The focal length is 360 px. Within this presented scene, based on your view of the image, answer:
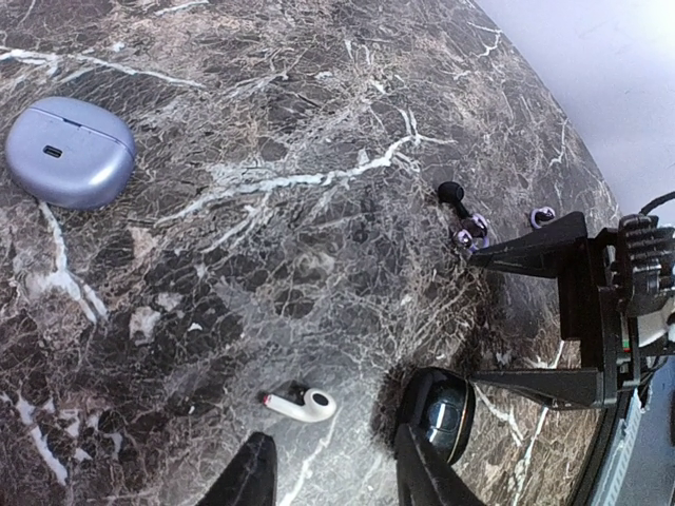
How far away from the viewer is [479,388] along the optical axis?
20.7 centimetres

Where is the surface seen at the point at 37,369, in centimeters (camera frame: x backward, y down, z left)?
(-10.8, 4.6, 11.8)

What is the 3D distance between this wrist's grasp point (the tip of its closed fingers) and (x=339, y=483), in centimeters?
8.1

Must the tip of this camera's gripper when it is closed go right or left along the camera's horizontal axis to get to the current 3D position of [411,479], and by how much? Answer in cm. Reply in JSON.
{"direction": "right", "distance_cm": 1.9}

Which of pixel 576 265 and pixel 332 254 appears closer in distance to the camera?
pixel 332 254

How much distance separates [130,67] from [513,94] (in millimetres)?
405

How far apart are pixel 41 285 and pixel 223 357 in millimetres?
86

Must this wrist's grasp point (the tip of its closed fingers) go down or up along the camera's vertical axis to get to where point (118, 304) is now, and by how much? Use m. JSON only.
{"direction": "up", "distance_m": 0.033}

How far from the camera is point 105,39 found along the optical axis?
0.161 m

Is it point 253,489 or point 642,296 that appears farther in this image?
point 642,296

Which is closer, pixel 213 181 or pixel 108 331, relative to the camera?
pixel 108 331

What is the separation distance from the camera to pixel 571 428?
24.4 centimetres

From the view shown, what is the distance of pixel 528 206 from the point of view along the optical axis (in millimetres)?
299

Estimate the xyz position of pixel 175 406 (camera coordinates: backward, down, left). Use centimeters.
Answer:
(-13.1, 6.3, 6.3)

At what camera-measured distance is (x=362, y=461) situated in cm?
15.9

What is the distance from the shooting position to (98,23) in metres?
0.161

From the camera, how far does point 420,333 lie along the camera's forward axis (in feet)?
0.649

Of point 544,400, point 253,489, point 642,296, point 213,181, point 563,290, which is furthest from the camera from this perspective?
point 563,290

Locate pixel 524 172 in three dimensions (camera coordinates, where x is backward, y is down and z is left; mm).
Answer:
(-316, -81, -193)

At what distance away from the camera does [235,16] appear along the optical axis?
211 millimetres

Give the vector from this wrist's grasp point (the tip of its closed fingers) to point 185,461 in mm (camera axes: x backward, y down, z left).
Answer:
(-33, 31, 62)

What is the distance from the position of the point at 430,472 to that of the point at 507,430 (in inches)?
7.43

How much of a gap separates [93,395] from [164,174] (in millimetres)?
105

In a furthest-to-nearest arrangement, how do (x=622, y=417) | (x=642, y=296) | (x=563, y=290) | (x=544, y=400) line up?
(x=622, y=417)
(x=563, y=290)
(x=544, y=400)
(x=642, y=296)

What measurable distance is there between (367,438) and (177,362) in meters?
0.098

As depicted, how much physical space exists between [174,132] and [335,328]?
0.423 ft

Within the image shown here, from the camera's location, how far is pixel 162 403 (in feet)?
0.424
